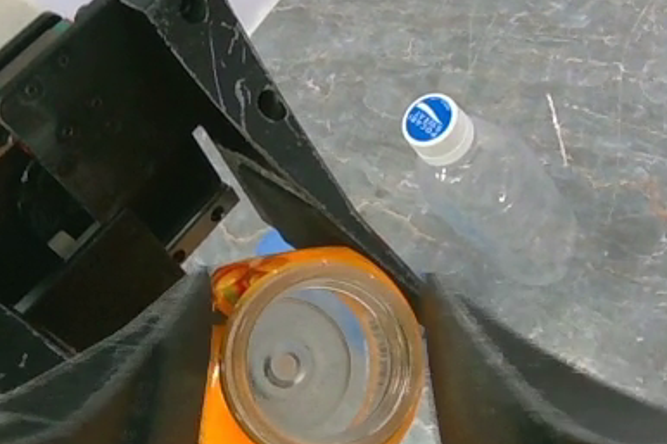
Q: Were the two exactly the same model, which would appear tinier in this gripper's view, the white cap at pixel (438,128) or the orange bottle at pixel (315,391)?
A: the white cap
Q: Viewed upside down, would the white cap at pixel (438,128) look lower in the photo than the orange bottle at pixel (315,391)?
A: yes
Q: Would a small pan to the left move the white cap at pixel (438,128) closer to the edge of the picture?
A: yes
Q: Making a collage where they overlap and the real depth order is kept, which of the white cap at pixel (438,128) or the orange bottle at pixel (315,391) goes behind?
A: the white cap
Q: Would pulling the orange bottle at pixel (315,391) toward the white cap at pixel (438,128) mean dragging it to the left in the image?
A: no
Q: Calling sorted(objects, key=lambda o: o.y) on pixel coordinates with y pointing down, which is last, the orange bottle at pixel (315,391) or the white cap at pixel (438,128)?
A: the orange bottle
